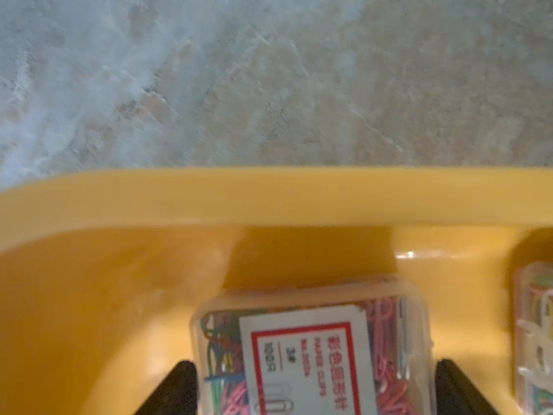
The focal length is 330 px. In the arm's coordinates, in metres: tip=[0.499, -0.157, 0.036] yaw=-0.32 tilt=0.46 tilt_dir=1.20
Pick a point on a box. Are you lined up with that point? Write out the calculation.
Box: at (312, 390)
Going straight down, the gripper lands at: (315, 373)
Offset right in the image ~ -0.001 m
Offset up in the image ~ -0.003 m
Image right, in the arm's axes = (cos(yaw), sin(yaw)) = (cos(-0.32), sin(-0.32)) = (0.949, -0.315)
Image up, in the arm's axes = (-sin(yaw), cos(yaw)) = (0.315, 0.949)
Move = offset right * image right + offset up * image up = -0.001 * (0.949, -0.315) + (-0.003) * (0.315, 0.949) = (-0.002, -0.003) m
Goal = tip + move = (0.499, -0.157) + (-0.002, -0.003) = (0.497, -0.160) m
Length of the move = sqrt((-0.002)**2 + (-0.003)**2) = 0.004 m
Lined up (within 0.02 m)? 0.004 < 0.02, so yes
